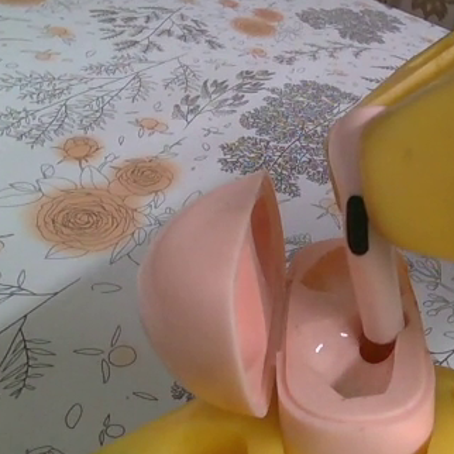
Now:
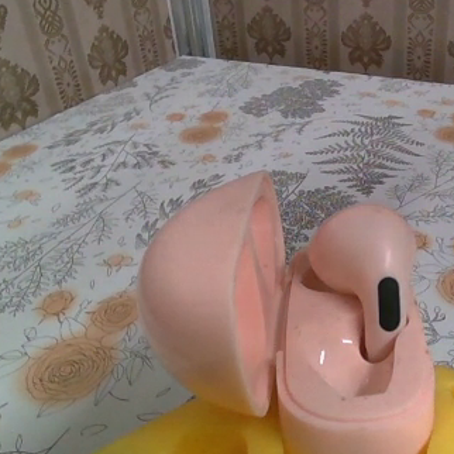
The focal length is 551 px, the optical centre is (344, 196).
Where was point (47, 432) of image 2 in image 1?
[54, 276]
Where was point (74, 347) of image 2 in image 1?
[93, 197]
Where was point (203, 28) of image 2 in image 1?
out of view
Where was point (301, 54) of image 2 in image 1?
out of view
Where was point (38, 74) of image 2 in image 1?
out of view
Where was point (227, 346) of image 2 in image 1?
on the gripper
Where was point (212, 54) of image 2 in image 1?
out of view
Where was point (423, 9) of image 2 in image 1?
out of view
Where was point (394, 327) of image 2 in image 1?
on the gripper
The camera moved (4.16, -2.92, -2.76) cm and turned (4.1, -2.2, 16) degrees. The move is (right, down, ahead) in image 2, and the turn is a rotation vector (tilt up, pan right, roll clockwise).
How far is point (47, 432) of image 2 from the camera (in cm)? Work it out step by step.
In image 1: (54, 276)
Lens distortion: too large to triangulate
Estimated depth: about 24.2 cm
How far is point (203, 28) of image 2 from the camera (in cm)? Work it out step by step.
In image 1: out of view, so can't triangulate
Estimated depth: about 77.2 cm
